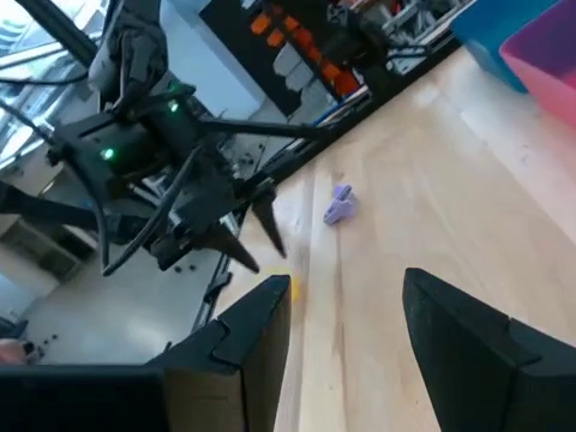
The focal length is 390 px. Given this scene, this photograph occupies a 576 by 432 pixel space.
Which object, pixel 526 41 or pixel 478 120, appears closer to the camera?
pixel 526 41

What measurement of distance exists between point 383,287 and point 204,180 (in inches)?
7.41

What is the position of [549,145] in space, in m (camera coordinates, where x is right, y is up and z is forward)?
(0.223, 0.060, 0.314)

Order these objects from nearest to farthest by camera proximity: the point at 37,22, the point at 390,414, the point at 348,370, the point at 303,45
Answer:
the point at 390,414 → the point at 348,370 → the point at 37,22 → the point at 303,45

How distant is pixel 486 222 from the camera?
30.4 centimetres

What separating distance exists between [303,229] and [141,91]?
0.913ft

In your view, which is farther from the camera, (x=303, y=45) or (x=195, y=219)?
(x=303, y=45)

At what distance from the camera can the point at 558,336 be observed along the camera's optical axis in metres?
0.205

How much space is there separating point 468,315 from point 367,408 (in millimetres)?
223

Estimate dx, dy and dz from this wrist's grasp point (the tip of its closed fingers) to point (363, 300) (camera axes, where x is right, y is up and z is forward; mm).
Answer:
(52, -58, 239)

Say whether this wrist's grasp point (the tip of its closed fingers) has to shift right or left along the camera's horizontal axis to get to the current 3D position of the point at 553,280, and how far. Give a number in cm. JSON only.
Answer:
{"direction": "right", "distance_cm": 15.0}

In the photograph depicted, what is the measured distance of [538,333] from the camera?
0.065 metres

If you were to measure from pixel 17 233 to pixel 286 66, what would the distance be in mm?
3332

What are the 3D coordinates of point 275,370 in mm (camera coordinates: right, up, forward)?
(-3, -32, 80)

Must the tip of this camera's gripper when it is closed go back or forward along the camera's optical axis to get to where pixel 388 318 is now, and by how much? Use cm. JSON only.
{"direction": "forward", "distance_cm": 20.0}

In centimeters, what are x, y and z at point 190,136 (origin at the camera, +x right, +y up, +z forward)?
(-9.6, 7.9, 38.5)

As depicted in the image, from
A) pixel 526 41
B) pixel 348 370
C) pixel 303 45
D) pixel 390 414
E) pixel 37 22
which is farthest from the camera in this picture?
pixel 303 45

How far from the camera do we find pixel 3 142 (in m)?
4.160

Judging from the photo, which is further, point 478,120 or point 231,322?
point 478,120

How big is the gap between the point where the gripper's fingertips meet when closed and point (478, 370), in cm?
4.7

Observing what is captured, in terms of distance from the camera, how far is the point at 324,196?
576 mm

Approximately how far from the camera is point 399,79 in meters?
0.648

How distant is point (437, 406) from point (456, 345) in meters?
0.020

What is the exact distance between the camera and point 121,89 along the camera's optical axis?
1.192 ft

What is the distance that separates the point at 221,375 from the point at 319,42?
0.641 meters

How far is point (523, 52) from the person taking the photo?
35.5 cm

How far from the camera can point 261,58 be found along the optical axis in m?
3.693
